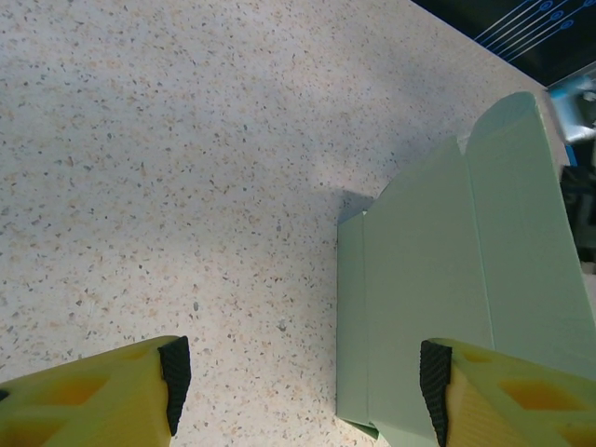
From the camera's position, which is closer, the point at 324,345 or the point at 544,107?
the point at 324,345

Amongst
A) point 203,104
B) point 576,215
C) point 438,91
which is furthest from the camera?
point 438,91

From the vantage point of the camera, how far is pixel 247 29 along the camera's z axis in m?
0.315

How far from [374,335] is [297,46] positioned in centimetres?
27.0

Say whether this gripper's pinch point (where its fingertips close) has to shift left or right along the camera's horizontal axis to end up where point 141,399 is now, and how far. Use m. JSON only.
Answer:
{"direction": "left", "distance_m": 0.031}

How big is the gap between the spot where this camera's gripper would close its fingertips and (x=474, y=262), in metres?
0.118

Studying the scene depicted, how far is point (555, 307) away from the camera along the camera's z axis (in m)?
0.139

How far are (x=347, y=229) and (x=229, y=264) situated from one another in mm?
101

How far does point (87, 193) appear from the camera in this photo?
0.692 feet

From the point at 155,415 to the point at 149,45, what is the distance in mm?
260

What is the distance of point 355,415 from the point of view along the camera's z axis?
244 mm

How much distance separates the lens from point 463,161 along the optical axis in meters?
0.191

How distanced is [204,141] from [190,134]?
0.011 m

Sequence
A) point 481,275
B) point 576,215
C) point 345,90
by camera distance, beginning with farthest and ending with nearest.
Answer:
point 345,90 > point 576,215 > point 481,275

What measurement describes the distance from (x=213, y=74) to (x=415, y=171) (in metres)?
0.173

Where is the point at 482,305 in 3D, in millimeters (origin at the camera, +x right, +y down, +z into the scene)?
(85, 38, 166)

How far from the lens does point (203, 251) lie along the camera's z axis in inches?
9.47

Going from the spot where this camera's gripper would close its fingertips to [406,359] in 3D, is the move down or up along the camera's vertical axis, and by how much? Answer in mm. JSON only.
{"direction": "down", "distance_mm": 44}

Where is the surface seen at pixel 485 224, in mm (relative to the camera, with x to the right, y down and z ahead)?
(90, 1, 172)

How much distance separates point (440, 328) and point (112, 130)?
22.6 centimetres

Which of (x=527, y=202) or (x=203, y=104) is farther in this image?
(x=203, y=104)

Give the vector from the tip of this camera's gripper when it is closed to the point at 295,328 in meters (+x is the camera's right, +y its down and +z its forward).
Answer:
(-0.003, 0.042, 0.170)

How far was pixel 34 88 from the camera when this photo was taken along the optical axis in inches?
8.27

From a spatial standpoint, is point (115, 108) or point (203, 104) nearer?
point (115, 108)

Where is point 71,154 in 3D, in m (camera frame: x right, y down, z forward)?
(-0.134, -0.041, 0.212)

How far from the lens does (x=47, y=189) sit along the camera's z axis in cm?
20.0

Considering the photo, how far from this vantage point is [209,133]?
0.267m
